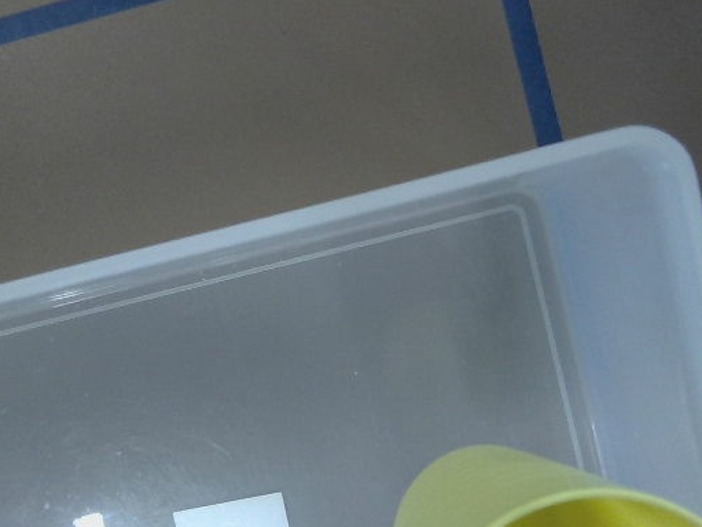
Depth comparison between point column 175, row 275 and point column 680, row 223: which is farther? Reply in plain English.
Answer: Comparing how far point column 175, row 275 and point column 680, row 223 are from the camera, the farther is point column 175, row 275.
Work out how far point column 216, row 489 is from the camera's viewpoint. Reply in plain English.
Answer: The range from the camera to point column 216, row 489 is 0.259 metres.
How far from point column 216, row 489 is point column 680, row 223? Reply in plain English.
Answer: The Euclidean distance from point column 680, row 223 to point column 216, row 489 measures 0.198 metres.
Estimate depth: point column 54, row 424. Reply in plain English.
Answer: Seen from the camera, point column 54, row 424 lies at a depth of 0.258 metres.
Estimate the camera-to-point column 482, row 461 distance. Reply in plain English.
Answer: The distance from the camera to point column 482, row 461 is 0.236 metres.
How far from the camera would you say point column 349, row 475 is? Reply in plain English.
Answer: The estimated depth of point column 349, row 475 from the camera is 0.257 metres.
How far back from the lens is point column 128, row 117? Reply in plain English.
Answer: In this image, the depth of point column 128, row 117 is roughly 0.250 metres.
